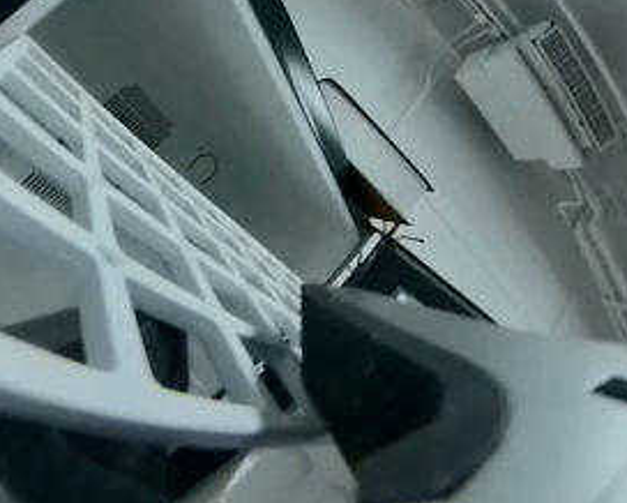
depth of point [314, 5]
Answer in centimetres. 175.1 centimetres.
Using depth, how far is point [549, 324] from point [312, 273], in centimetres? 343.3 centimetres.
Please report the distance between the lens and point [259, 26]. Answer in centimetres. 15.7 centimetres.
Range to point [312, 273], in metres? 0.413 metres.
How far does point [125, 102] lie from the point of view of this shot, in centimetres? 30.9 centimetres.
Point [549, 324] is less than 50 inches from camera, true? No.
